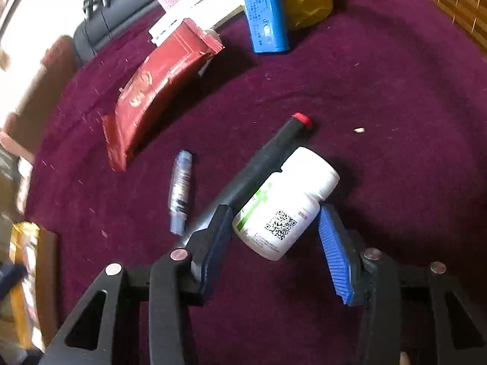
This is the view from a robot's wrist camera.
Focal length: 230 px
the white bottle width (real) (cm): 3
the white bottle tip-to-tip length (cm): 6
